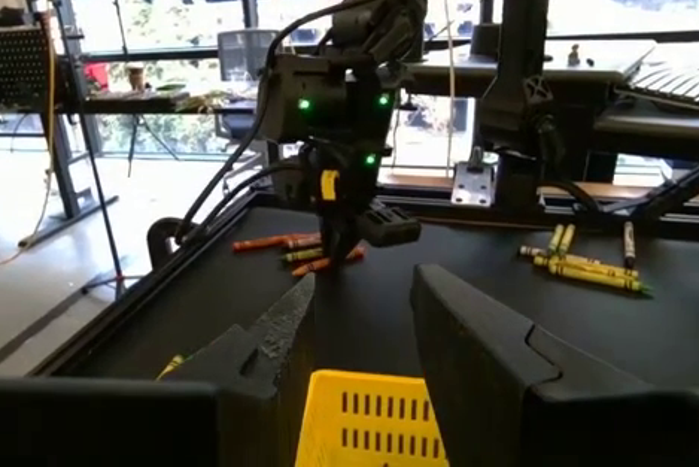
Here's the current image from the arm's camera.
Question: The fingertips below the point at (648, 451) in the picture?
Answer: No.

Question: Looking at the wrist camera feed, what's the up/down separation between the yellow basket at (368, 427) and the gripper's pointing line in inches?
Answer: Around 7.0 in down, I think.

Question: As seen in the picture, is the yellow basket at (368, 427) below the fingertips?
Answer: Yes.

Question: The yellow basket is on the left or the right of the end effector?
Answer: Looks like right.

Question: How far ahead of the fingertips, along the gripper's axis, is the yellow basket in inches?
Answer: I'd say 5.4 in.

